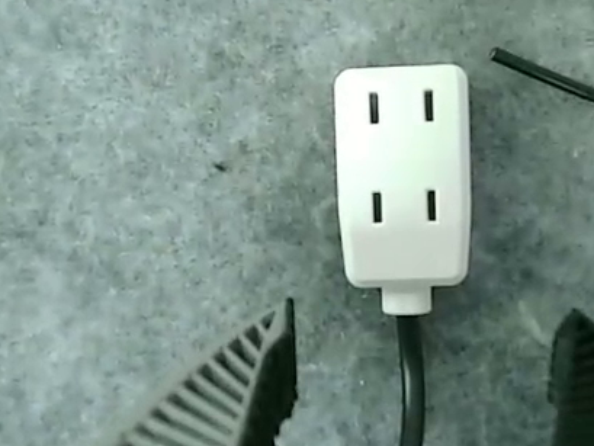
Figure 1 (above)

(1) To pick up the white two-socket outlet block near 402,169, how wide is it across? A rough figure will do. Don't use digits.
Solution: Three centimetres.
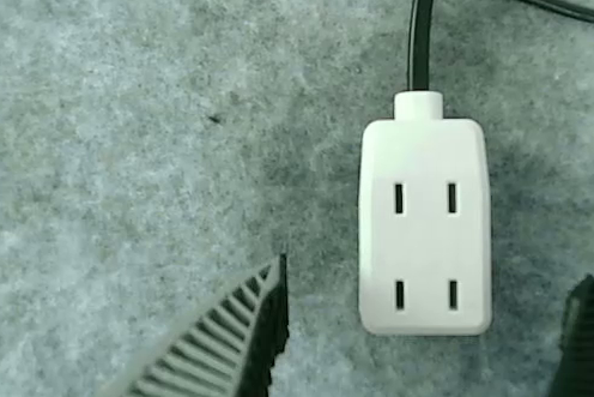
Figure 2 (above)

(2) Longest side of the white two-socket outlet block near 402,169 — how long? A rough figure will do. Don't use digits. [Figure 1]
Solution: Six centimetres.
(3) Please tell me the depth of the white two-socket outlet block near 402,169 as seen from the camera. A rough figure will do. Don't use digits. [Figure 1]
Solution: Fourteen centimetres.
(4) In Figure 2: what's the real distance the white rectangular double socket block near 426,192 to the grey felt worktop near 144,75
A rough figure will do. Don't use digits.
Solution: Eight centimetres.
